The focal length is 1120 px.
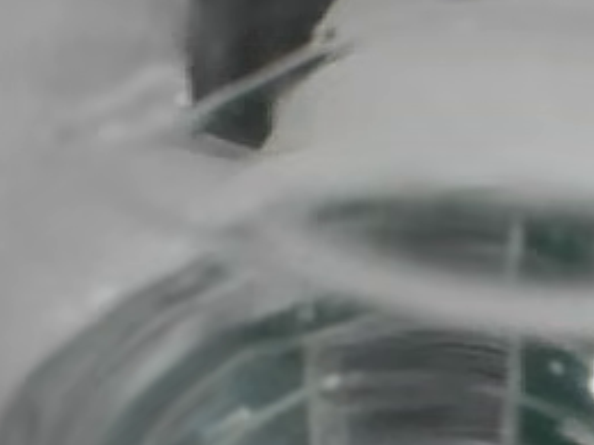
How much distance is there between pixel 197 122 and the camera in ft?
1.01

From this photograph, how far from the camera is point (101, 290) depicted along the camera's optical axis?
241 mm

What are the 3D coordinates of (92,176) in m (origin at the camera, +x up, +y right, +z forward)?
(0.011, -0.050, 0.281)

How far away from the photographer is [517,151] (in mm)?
307

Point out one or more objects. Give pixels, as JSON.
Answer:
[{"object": "bottle", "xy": [506, 425]}]

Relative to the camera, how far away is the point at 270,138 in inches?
11.96

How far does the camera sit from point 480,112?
32.4cm

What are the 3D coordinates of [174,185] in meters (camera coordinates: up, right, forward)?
(0.009, -0.030, 0.281)

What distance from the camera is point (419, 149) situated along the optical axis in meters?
0.30

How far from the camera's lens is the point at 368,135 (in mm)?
309

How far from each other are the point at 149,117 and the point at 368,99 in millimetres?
63

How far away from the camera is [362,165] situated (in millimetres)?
295
